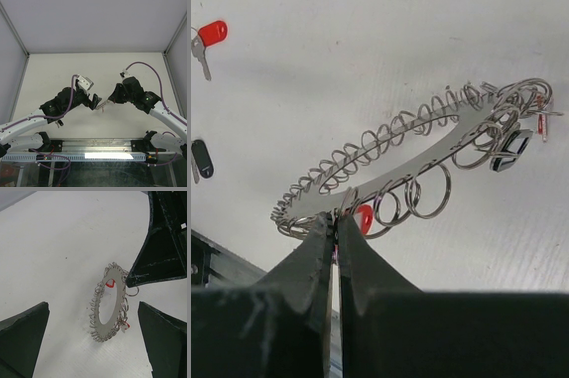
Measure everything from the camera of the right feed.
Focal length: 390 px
What's the distance to the spot at [371, 108] from the camera position? 33.5 cm
What's the distance to the spot at [469, 229] from the camera position? 31.3 cm
What's the distance to the spot at [474, 275] from the camera position? 31.8 cm
What's the distance to the spot at [357, 3] from the camera position? 32.5 cm
What's the distance to the spot at [408, 239] from the camera position? 33.9 cm
What's the distance to the spot at [202, 164] from the camera position? 44.4 cm
From the camera, how far is the spot at [330, 126]? 35.7 cm
